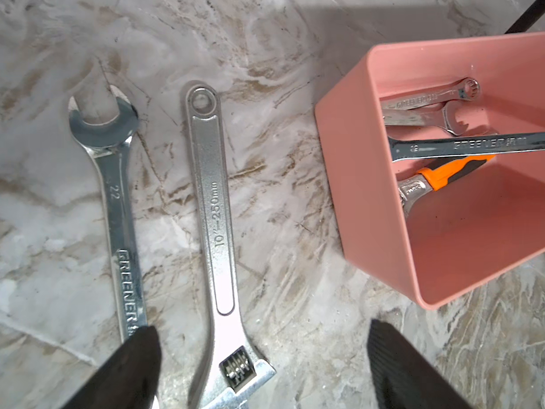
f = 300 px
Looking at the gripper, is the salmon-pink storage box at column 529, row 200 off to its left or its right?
Right
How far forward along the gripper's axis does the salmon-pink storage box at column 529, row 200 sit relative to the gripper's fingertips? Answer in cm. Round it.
Roughly 19 cm
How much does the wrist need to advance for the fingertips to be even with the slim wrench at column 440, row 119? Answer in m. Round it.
Roughly 0.23 m
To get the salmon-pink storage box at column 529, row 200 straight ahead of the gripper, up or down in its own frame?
Down
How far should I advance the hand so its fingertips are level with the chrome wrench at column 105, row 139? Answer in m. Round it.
Roughly 0.12 m
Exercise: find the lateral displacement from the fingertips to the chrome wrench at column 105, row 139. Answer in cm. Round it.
11 cm left
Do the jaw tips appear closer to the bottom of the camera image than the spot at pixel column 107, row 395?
No
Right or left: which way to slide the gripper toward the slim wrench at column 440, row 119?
Right
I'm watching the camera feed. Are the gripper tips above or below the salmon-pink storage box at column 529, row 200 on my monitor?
Below
